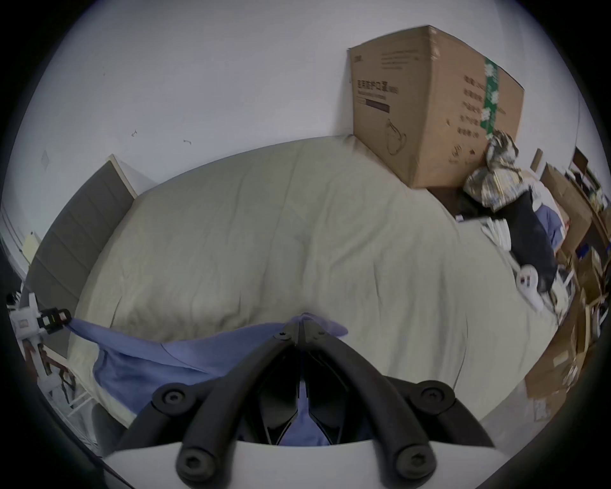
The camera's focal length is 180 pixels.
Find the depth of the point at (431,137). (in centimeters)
36.0

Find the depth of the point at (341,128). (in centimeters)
86.5

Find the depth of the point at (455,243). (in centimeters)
33.6

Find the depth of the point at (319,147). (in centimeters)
75.7

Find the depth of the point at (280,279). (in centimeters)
33.7

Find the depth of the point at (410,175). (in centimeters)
47.7

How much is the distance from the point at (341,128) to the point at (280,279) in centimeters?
92.2

